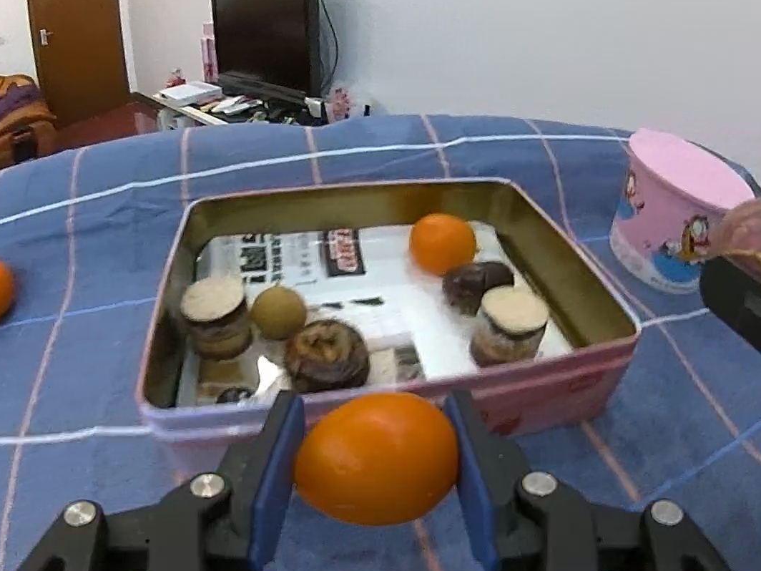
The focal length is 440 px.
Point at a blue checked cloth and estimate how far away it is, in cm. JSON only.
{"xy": [48, 489], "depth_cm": 13.8}
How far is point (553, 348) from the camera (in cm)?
21.1
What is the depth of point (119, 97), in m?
3.45
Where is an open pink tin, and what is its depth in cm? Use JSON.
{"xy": [528, 407], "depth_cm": 15.9}
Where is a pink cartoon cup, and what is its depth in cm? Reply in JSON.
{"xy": [674, 217], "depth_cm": 22.4}
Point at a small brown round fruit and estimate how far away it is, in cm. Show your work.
Position in the image: (277, 312)
Opposite edges: (255, 326), (303, 300)
Size in the image = √((303 - 255)² + (326 - 300)²) = 55 px
True size ≈ 2.7 cm
Distance = focal length · true size / size in the image = 440 · 2.7 / 55 = 21.6 cm
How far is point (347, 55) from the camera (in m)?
1.41
